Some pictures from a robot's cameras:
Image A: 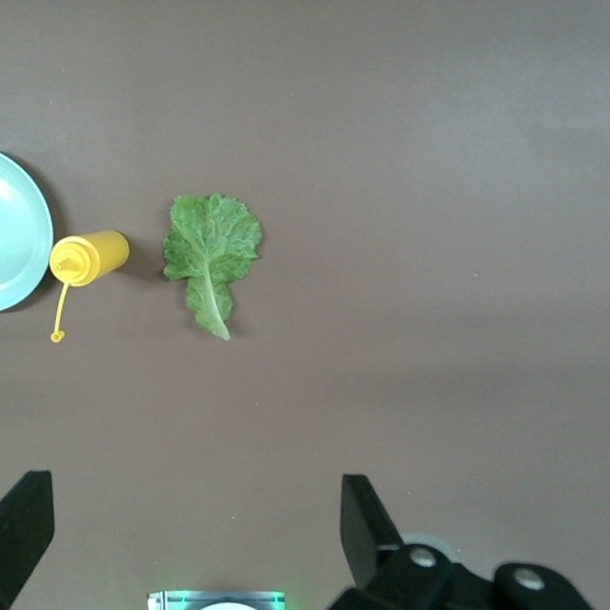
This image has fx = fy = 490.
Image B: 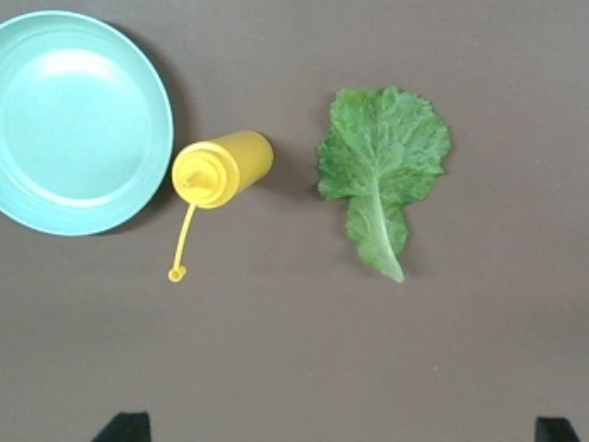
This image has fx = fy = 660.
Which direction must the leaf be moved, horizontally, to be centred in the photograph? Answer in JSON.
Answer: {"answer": "left"}
